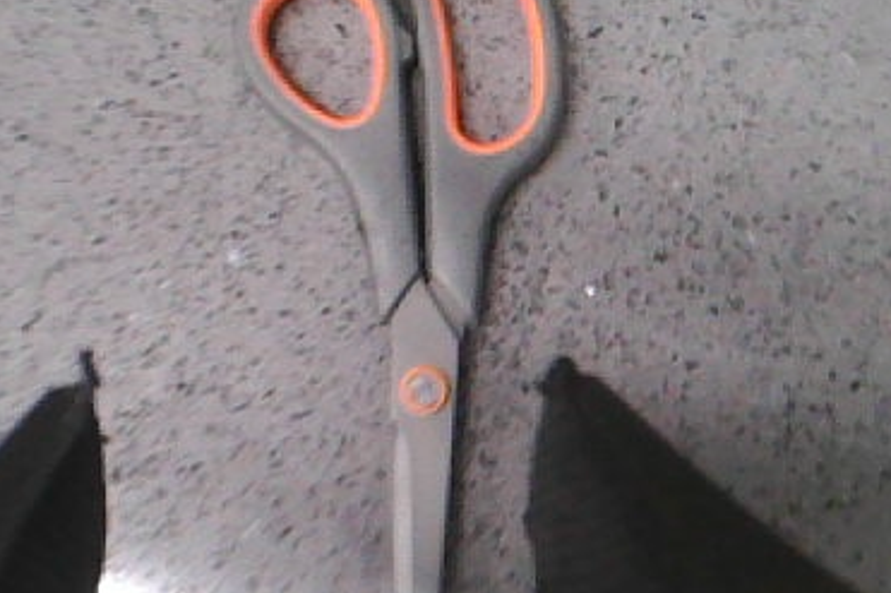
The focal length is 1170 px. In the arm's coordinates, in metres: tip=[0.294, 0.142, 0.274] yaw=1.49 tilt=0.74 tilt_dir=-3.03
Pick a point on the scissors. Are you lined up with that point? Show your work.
Scissors: at (431, 183)
Spot straight below the gripper: (454, 534)
Offset right in the image ≈ 0.000 m
Offset up in the image ≈ 0.075 m
Image right, in the arm's axes = (cos(yaw), sin(yaw)) = (cos(1.49), sin(1.49)) = (0.081, 0.997)
Image up, in the arm's axes = (-sin(yaw), cos(yaw)) = (-0.997, 0.081)
Move = offset right × image right + offset up × image up = 0.000 × (0.081, 0.997) + 0.075 × (-0.997, 0.081) = (-0.075, 0.006) m
New position = tip + move = (0.294, 0.142) + (-0.075, 0.006) = (0.219, 0.148) m
Length of the move = √((-0.075)² + 0.006²) = 0.075 m
Lined up (within 0.02 m)? 0.075 ≥ 0.02, so no
